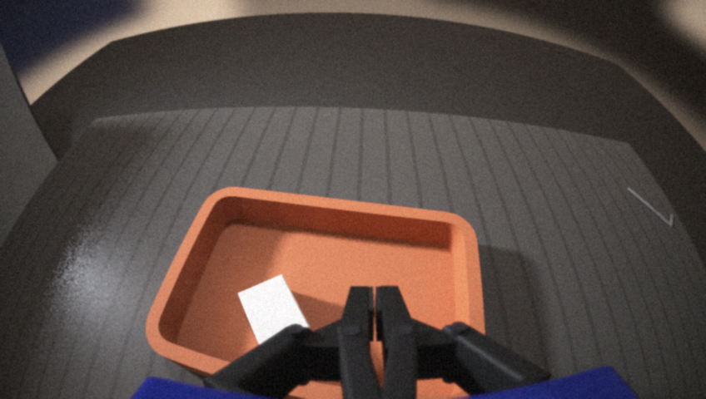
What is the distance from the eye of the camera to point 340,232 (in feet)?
0.641

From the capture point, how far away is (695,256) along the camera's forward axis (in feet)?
0.577

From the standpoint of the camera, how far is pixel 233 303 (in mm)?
159

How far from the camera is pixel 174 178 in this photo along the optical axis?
231 millimetres

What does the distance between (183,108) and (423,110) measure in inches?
69.12

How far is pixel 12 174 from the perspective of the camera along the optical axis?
0.914 feet

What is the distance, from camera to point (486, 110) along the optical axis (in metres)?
2.106

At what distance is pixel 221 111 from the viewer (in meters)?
0.299

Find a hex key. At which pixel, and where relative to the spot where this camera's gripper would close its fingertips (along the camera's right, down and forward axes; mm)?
(652, 209), offset (293, -28, 104)

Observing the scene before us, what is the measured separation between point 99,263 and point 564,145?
43.1cm

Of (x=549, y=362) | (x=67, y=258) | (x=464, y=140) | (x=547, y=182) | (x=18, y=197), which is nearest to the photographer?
(x=549, y=362)

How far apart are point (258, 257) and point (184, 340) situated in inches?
2.63

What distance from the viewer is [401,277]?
0.174m

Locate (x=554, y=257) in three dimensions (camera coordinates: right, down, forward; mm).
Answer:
(139, 40, 186)

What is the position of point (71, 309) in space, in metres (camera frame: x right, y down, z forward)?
(-0.192, 0.075, 0.144)

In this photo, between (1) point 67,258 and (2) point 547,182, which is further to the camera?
(2) point 547,182

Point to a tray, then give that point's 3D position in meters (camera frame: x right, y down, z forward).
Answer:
(315,272), at (-0.022, 0.042, 0.176)

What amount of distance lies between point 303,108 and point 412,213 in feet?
0.581

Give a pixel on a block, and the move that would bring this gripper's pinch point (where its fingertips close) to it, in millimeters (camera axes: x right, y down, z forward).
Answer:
(271, 307), offset (-46, 14, 30)

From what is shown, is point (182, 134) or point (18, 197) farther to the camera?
point (18, 197)
